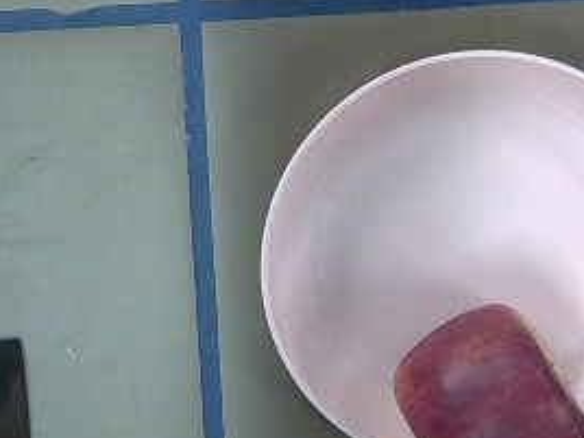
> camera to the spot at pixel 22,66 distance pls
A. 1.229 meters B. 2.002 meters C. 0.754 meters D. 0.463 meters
D
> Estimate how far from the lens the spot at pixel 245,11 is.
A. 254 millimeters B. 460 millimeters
B
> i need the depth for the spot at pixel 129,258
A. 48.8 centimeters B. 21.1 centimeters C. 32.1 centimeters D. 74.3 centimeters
A
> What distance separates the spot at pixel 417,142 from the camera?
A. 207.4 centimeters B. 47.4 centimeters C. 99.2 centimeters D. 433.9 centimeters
B
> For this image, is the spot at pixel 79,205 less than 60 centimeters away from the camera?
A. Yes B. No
A
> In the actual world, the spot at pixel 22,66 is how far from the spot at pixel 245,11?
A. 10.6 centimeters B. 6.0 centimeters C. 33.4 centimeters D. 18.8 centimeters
A
